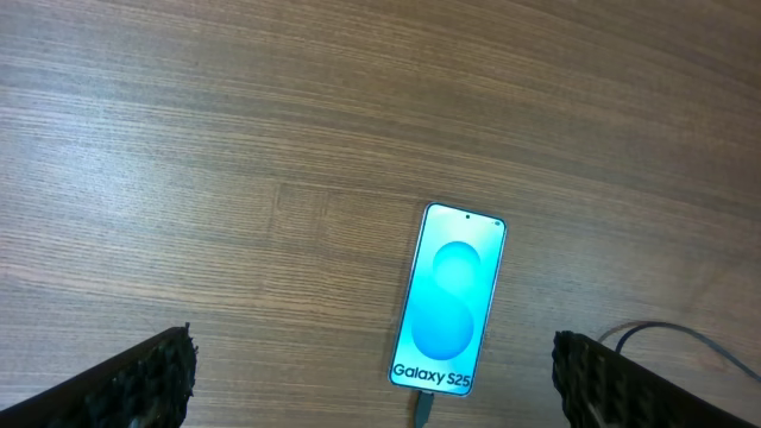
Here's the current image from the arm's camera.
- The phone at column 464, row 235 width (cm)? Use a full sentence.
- For the phone at column 464, row 235, the width is 6.8 cm.
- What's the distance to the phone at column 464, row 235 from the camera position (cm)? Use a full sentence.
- The camera is separated from the phone at column 464, row 235 by 31.0 cm.
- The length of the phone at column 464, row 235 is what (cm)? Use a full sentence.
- In real life, the phone at column 464, row 235 is about 14.6 cm long.
